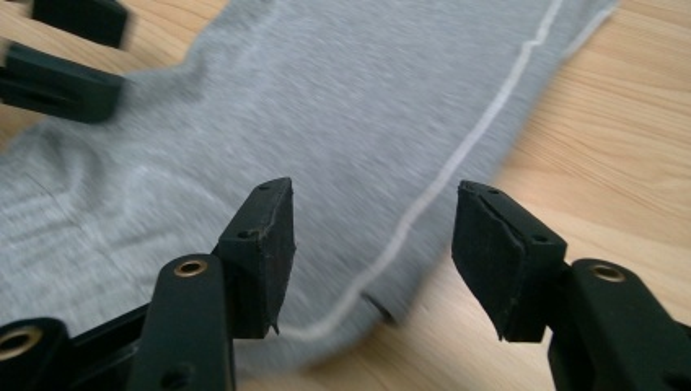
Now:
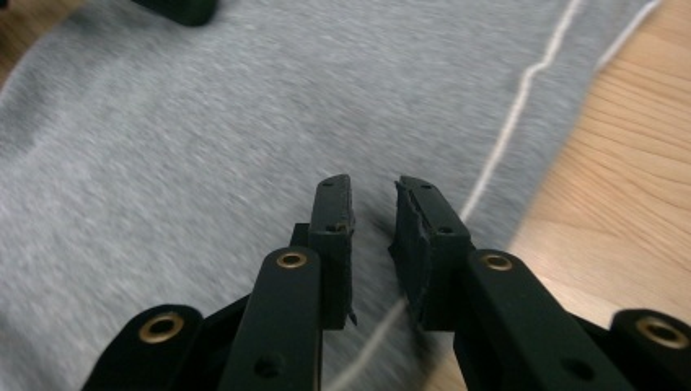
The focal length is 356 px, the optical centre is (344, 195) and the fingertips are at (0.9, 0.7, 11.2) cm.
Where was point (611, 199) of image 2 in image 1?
[566, 152]
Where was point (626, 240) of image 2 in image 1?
[578, 177]
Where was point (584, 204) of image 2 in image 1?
[548, 156]
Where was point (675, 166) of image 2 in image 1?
[611, 132]
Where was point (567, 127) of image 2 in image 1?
[533, 108]
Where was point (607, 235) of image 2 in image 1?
[565, 175]
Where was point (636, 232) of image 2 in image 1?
[584, 172]
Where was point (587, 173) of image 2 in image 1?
[548, 137]
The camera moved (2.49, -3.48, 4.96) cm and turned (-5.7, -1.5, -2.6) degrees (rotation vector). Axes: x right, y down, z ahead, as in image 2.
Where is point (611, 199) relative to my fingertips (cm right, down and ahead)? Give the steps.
Match in image 1: (566, 152)
Lens distortion: small
Corrected for the turn = (566, 152) rotated by (5.7, 1.5, 2.6) degrees = (585, 125)
Shift in y = 125 - 199 = -74 px
Pixels from centre = 125 - 195 = -70 px
Depth = (focal length * move down - pixels from centre * move ahead) / shift = (356 * (-3.48) - (-70) * 4.96) / (-74) = (-1238.88 - (-347.2)) / (-74) = -891.68 / (-74) = 12.0 cm
Right of the camera = (x - centre x) * depth / focal length = (611 - 344) * 12.0 / 356 = 9.0 cm
Down from the camera = (y - centre y) * depth / focal length = (199 - 195) * 12.0 / 356 = 0.1 cm
Offset = (right, down, depth) - fingertips = (9.0, 0.1, 12.0) - (0.9, 0.7, 11.2) = (8.1, -0.6, 0.8) cm
Between the fingers? no
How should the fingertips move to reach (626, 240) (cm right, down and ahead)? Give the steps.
Match in image 1: (578, 177)
Lens distortion: small
Corrected for the turn = (578, 177) rotated by (5.7, 1.5, 2.6) degrees = (595, 152)
Shift in y = 152 - 240 = -88 px
Pixels from centre = 152 - 195 = -43 px
Depth = (focal length * move down - pixels from centre * move ahead) / shift = (356 * (-3.48) - (-43) * 4.96) / (-88) = (-1238.88 - (-213.28)) / (-88) = -1025.6 / (-88) = 11.7 cm
Right of the camera = (x - centre x) * depth / focal length = (626 - 344) * 11.7 / 356 = 9.3 cm
Down from the camera = (y - centre y) * depth / focal length = (240 - 195) * 11.7 / 356 = 1.5 cm
Offset = (right, down, depth) - fingertips = (9.3, 1.5, 11.7) - (0.9, 0.7, 11.2) = (8.4, 0.8, 0.5) cm
Between the fingers? no
